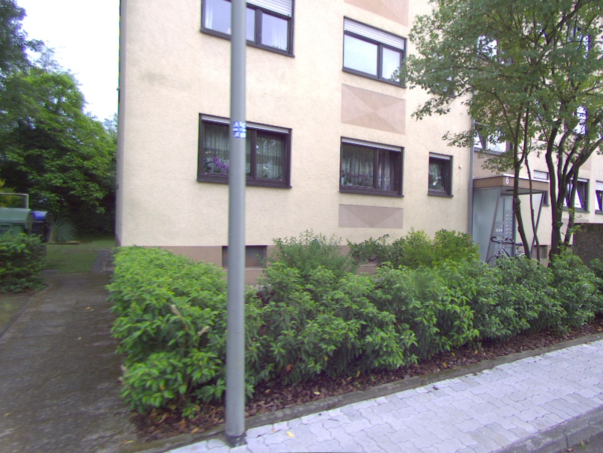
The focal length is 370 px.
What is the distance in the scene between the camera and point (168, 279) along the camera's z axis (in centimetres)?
325

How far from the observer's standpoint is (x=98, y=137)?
2507 centimetres

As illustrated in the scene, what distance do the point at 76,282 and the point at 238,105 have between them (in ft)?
23.0

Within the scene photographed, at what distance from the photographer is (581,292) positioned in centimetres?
464

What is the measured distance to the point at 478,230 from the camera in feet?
35.2

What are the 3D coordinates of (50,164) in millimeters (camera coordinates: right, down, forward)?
(-14895, -3536, 23049)

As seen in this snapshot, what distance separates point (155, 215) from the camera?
22.7 ft

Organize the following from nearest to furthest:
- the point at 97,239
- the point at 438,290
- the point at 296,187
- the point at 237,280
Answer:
the point at 438,290 → the point at 237,280 → the point at 296,187 → the point at 97,239

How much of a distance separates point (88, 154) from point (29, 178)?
6.48m

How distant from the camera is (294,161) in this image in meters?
8.17

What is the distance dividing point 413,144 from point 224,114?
831cm

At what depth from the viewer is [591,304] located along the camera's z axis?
5.08m

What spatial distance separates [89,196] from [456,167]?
21.2 m

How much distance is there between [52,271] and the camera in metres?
9.15

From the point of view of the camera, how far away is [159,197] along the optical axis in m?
6.95

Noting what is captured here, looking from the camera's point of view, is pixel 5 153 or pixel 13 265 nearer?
pixel 13 265

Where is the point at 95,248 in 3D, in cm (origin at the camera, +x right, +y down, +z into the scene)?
(-875, 89, 1640)

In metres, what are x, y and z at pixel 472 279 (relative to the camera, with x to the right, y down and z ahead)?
(1.83, 0.54, 3.87)

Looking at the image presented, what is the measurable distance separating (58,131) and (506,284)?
26707mm

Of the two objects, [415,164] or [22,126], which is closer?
[415,164]

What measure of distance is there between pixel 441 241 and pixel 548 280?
2637 millimetres

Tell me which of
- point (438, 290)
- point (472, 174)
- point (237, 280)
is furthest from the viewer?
point (472, 174)

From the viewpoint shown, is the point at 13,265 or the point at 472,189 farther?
the point at 472,189
